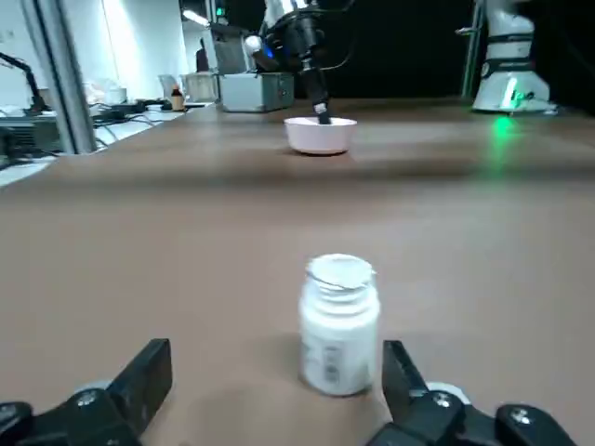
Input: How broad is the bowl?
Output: In reality, the bowl is 47 millimeters wide.
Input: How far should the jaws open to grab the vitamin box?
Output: The span of the vitamin box from edge to edge is 34 millimeters.
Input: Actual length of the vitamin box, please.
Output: In the real world, the longest dimension of the vitamin box is about 63 millimeters.
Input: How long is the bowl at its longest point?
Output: Along its longest axis, the bowl measures 102 millimeters.
